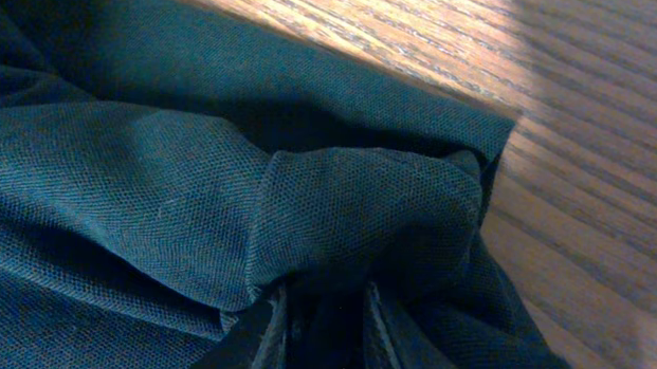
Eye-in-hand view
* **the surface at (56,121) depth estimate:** 96 millimeters.
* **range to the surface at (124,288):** 98 millimeters.
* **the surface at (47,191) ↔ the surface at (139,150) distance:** 26 millimeters.
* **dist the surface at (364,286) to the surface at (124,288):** 69 millimeters.
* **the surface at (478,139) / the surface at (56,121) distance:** 124 millimeters.
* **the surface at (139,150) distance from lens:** 92 millimeters.
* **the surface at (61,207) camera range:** 91 millimeters.
